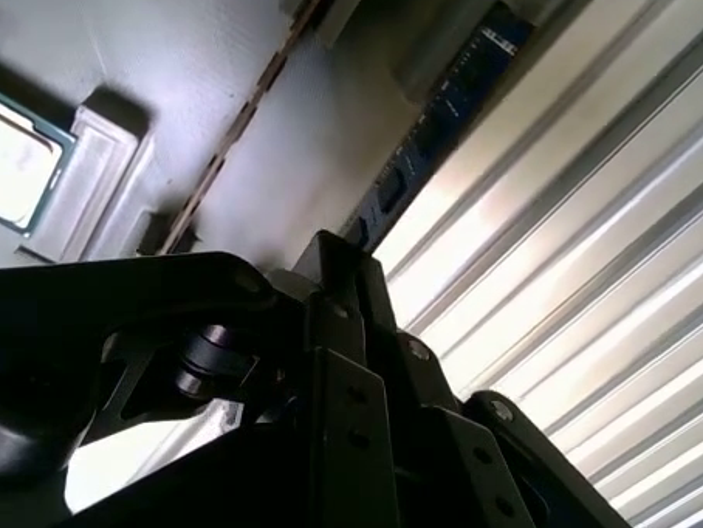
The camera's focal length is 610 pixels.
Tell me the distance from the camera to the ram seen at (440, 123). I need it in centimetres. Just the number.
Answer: 14.5
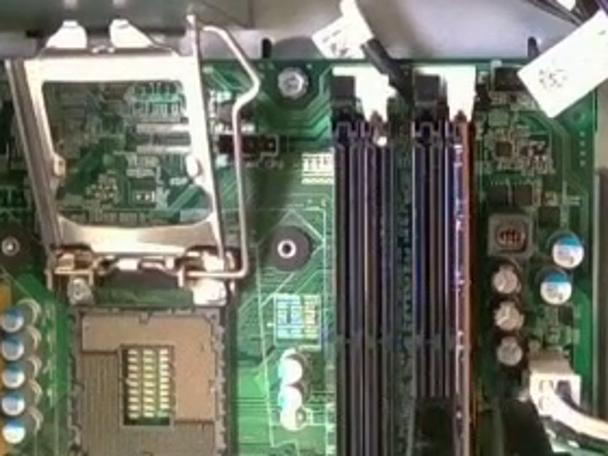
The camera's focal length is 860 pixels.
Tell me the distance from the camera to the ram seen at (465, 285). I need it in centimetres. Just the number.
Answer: 21.0
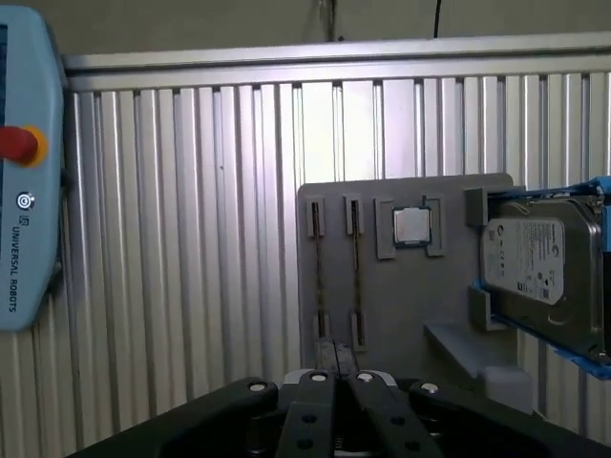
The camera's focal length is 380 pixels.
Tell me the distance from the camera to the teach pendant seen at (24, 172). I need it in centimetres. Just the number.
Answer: 33.8
